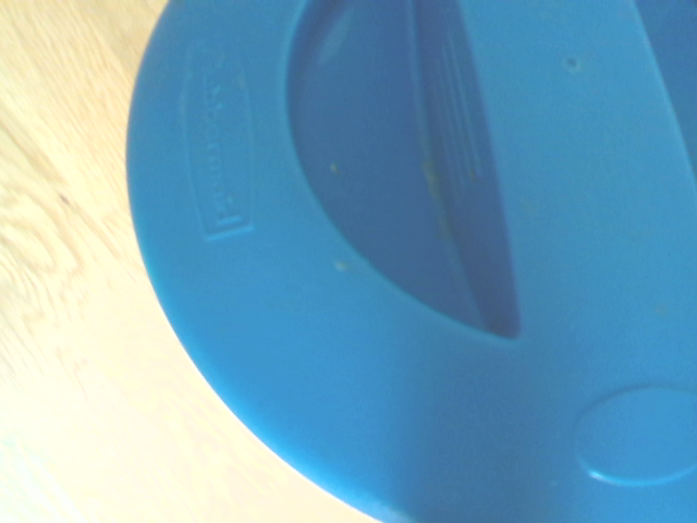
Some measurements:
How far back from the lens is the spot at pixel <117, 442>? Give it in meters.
0.397m
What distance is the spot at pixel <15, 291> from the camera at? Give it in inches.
13.4in
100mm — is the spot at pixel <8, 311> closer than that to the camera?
Nope
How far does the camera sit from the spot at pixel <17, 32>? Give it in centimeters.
29.5cm
